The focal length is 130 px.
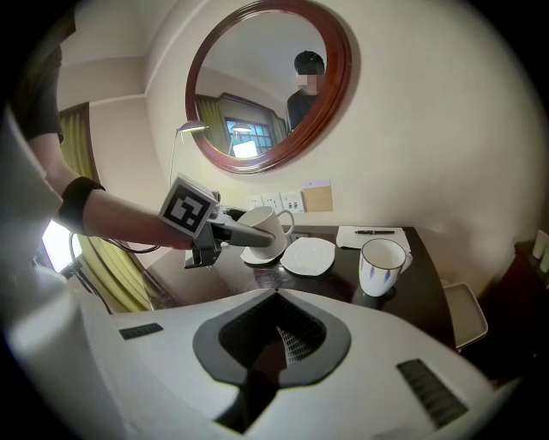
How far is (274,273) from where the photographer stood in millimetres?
331

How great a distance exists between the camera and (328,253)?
1.085ft

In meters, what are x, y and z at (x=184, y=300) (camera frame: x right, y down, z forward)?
(-0.276, 0.233, 0.304)

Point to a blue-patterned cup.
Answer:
(381, 265)

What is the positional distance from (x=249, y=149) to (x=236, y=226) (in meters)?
0.403

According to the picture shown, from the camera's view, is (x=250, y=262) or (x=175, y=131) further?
(x=175, y=131)

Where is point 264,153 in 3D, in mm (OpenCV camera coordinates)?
(-43, -256, 443)

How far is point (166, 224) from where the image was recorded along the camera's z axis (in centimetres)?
16.4

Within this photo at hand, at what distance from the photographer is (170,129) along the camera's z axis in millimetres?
671

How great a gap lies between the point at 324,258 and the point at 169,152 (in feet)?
4.235

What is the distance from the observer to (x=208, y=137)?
54.1 centimetres

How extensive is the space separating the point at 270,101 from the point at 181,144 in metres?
0.733

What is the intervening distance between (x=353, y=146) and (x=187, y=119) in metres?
0.827

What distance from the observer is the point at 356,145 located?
0.309 metres

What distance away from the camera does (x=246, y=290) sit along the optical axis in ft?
0.991

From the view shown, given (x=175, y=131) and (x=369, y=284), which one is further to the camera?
(x=175, y=131)

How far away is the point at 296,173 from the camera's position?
44.4 cm

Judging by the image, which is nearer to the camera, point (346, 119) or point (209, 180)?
point (346, 119)
